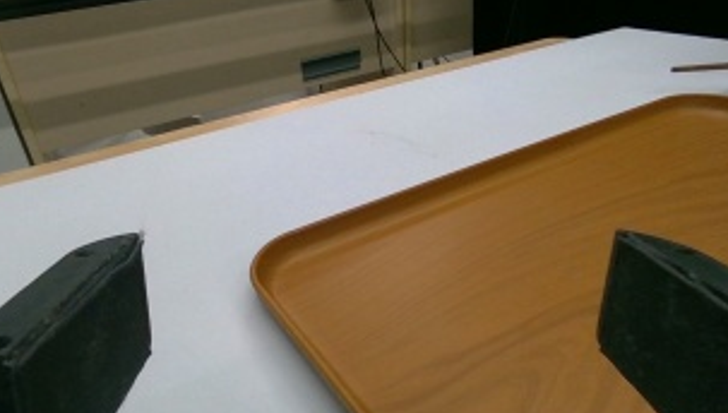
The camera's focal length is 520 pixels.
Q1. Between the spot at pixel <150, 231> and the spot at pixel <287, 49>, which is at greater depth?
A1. the spot at pixel <287, 49>

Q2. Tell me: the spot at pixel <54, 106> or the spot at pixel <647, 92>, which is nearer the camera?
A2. the spot at pixel <647, 92>

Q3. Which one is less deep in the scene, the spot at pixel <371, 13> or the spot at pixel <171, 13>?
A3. the spot at pixel <171, 13>

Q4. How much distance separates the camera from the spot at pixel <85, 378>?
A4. around 0.07 meters

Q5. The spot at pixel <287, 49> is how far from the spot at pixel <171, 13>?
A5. around 0.34 meters

